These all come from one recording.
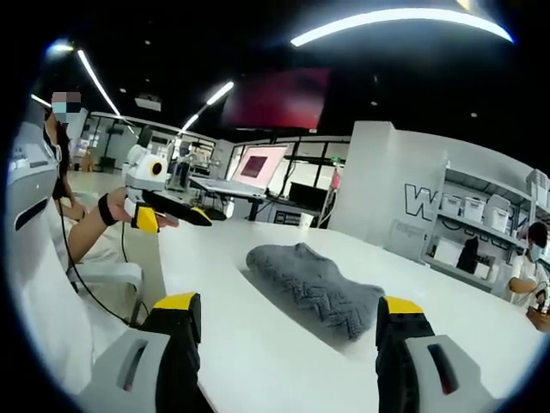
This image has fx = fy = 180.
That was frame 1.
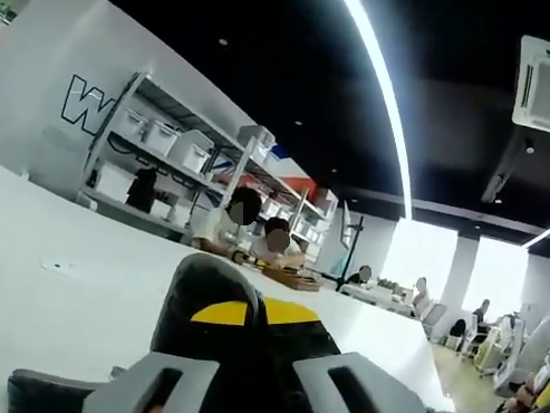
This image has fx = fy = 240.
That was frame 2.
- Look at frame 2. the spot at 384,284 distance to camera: 3.41 m
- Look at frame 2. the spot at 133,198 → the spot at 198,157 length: 0.79 m
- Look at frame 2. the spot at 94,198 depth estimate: 1.47 m
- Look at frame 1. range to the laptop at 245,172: 0.89 m
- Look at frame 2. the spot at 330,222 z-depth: 5.44 m
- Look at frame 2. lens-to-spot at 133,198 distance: 2.07 m
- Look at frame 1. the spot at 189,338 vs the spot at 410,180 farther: the spot at 410,180
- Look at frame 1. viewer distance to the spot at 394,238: 1.92 m
